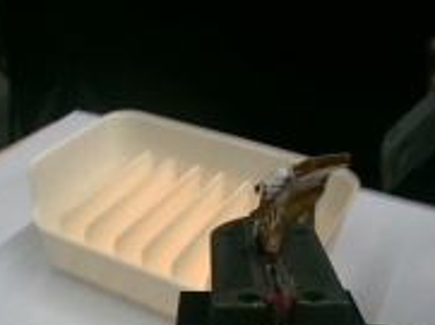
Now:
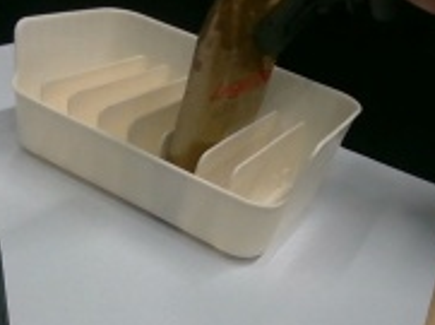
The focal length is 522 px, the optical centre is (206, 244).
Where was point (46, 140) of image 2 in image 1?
[73, 264]
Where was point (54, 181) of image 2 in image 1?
[86, 299]
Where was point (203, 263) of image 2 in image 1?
out of view
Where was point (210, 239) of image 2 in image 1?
out of view
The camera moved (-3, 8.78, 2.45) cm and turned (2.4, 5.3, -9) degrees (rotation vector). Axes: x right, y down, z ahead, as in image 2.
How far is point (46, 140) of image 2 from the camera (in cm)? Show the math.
Match in image 1: (73, 264)
Lens distortion: small
Corrected for the turn = (73, 264) rotated by (-2.4, -5.3, 9) degrees = (17, 261)
Parallax in y = 261 - 140 = 121 px
Pixels from centre = 261 - 244 = 17 px
Depth = (focal length * move down - pixels from centre * move ahead) / parallax = (522 * 8.78 - 17 * 2.45) / 121 = (4583.16 - 41.65) / 121 = 4541.51 / 121 = 37.5 cm
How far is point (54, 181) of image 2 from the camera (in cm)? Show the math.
Match in image 1: (86, 299)
Lens distortion: small
Corrected for the turn = (86, 299) rotated by (-2.4, -5.3, 9) degrees = (24, 299)
Parallax in y = 299 - 181 = 118 px
Pixels from centre = 299 - 244 = 55 px
Depth = (focal length * move down - pixels from centre * move ahead) / parallax = (522 * 8.78 - 55 * 2.45) / 118 = (4583.16 - 134.75) / 118 = 4448.41 / 118 = 37.7 cm
